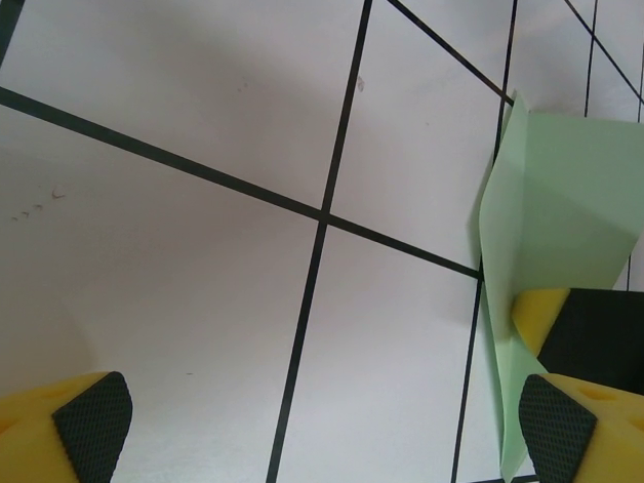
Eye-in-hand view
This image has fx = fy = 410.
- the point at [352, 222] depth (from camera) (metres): 0.154
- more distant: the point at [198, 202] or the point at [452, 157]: point at [452, 157]
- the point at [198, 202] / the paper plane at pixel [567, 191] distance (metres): 0.210
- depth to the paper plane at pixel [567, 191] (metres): 0.231
